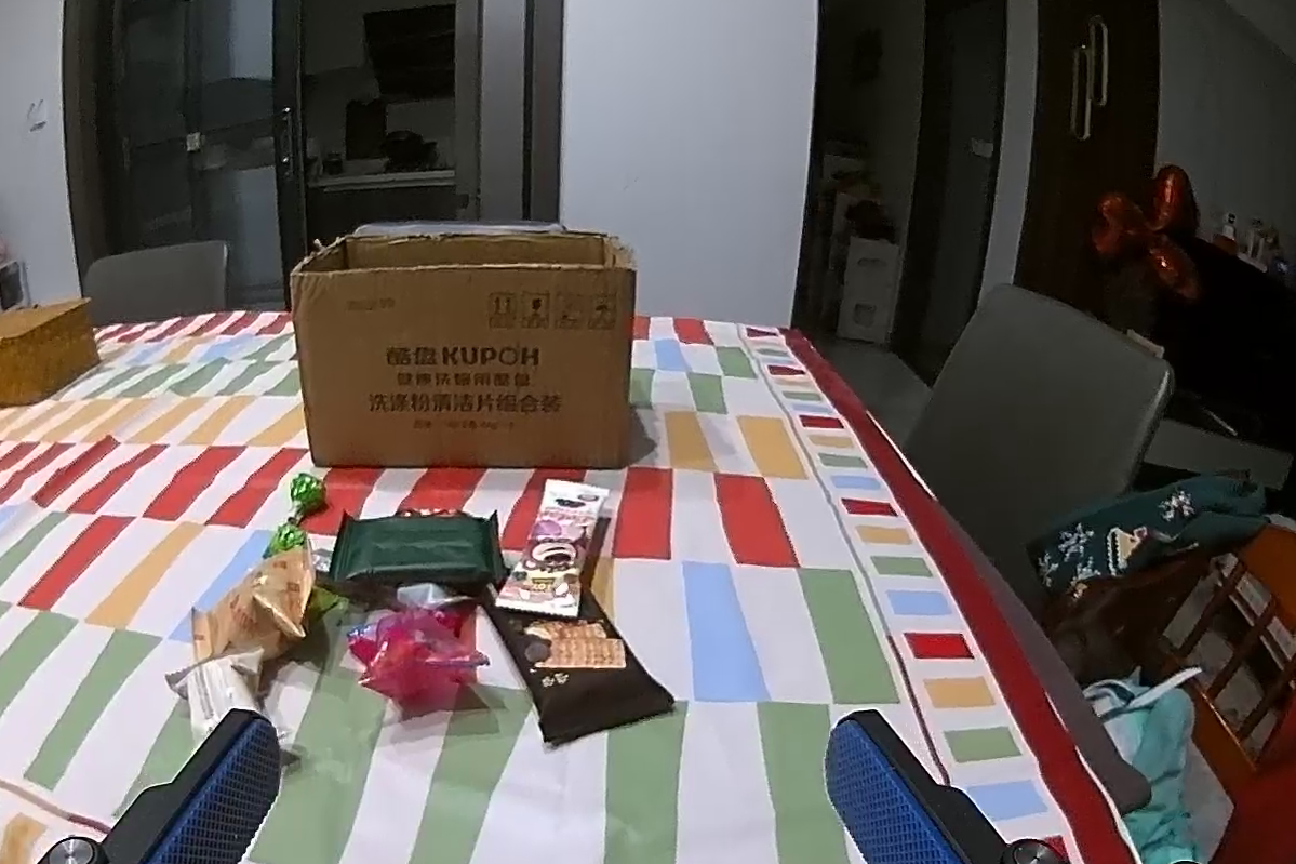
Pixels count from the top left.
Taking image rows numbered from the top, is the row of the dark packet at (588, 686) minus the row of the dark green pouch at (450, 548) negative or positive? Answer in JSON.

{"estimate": "positive"}

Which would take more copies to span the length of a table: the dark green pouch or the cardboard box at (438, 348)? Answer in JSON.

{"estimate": "the dark green pouch"}

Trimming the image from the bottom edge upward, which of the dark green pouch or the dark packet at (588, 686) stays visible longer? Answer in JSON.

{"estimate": "the dark green pouch"}

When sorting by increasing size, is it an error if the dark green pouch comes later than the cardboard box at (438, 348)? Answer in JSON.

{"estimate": "yes"}

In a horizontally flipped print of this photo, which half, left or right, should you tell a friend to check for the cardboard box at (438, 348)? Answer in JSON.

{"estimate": "right"}

